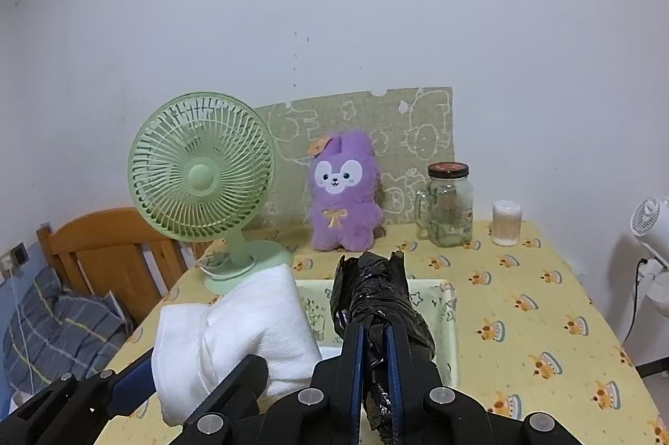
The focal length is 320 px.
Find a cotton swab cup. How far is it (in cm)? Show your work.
Location: (506, 222)
Endpoints: (503, 246), (508, 200)
Size in the image = √((508 − 503)² + (246 − 200)²) = 46 px
Physical size ≈ 8.2 cm
Distance from the camera = focal length × physical size ÷ size in the image = 320 × 8.2 ÷ 46 = 57.0 cm
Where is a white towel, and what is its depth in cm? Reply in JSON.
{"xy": [242, 338], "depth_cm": 12.9}
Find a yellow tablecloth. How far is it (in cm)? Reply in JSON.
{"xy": [527, 312], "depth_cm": 38.5}
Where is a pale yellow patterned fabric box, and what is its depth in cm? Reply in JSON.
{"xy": [446, 318], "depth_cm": 25.8}
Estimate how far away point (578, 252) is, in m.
0.675
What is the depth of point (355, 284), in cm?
14.8
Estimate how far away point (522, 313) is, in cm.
38.5
